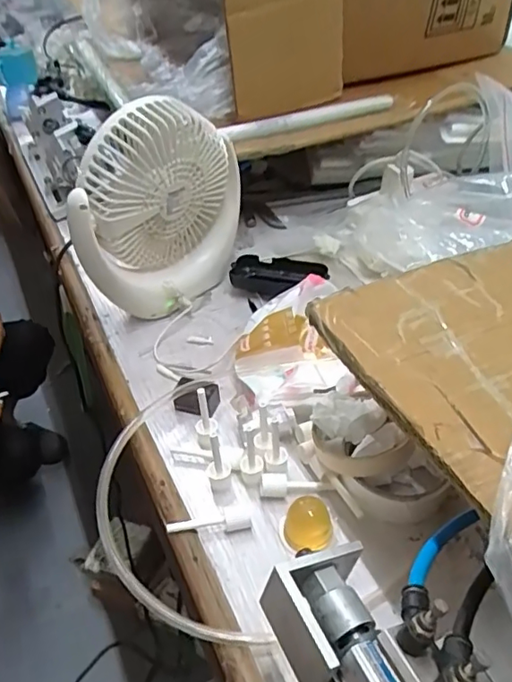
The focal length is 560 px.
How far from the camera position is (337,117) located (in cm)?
72.6

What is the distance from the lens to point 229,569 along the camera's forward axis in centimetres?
40.3

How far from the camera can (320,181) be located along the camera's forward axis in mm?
864

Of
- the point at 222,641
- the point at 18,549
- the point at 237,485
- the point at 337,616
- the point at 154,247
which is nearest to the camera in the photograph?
the point at 337,616

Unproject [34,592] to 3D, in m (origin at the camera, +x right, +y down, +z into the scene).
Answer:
(-0.463, 0.527, 1.135)

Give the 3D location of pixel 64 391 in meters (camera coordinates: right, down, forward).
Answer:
(-0.556, 0.147, 1.606)

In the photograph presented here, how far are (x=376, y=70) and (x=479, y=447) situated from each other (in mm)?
690

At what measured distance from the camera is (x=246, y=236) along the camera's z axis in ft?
2.503

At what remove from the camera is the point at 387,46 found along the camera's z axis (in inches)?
31.40

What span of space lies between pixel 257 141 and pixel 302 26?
0.553 feet

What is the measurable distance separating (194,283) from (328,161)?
331mm

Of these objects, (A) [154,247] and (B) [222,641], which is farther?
(A) [154,247]

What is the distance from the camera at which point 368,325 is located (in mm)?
387

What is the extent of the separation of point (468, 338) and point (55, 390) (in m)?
1.421

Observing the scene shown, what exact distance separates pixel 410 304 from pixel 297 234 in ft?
1.268

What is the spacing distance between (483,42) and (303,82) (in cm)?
32.4

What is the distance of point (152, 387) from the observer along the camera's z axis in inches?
22.27

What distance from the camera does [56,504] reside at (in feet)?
4.319

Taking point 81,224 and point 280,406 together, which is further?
point 81,224

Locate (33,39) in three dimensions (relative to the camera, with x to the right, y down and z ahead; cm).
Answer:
(-53.9, -72.8, 139.2)

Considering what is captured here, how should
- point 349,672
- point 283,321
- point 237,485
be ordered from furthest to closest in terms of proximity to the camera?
point 283,321, point 237,485, point 349,672

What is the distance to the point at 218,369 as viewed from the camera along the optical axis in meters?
0.546
